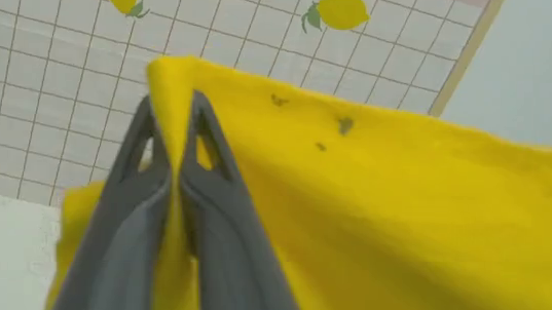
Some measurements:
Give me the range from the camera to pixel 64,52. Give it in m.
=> 0.609 meters
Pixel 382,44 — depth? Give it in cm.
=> 71.2 centimeters
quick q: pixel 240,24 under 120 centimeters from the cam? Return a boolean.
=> true
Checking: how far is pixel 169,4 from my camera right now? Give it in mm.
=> 610 millimeters
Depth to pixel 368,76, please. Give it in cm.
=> 73.3 centimeters
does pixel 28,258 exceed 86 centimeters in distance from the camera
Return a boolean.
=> false
